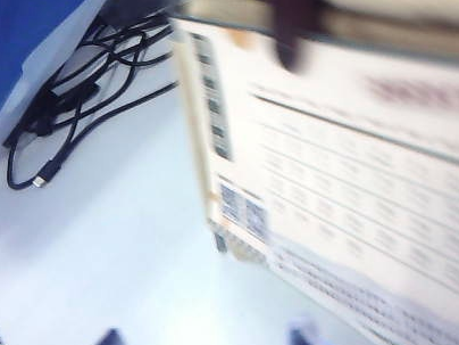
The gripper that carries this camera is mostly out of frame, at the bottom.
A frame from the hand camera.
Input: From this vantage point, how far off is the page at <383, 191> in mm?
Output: 162
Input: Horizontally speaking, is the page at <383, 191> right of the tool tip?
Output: yes
